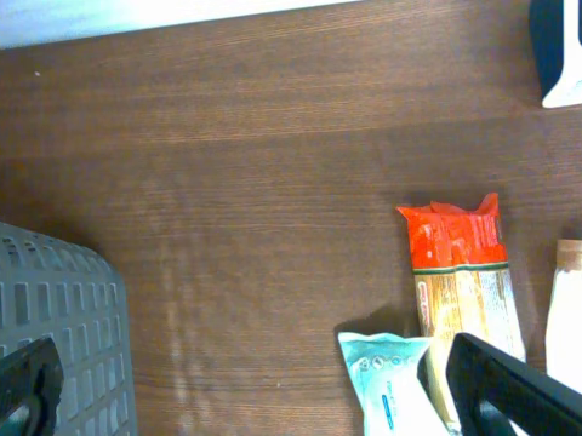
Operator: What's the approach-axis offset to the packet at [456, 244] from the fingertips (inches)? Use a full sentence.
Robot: Counting only the direction the gripper points, the packet at [456, 244] is ahead of the jaw tips by 9.2 inches.
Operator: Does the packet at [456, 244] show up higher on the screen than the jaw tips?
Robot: Yes.
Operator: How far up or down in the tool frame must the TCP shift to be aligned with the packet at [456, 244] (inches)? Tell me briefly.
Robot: It's 4.0 inches down in the gripper's frame.
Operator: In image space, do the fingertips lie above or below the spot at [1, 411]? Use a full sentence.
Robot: The fingertips appear above the spot at [1, 411] in the image.
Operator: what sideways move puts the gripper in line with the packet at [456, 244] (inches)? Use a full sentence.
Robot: Relative to the jaws, the side-to-side position of the packet at [456, 244] is 7.0 inches right.
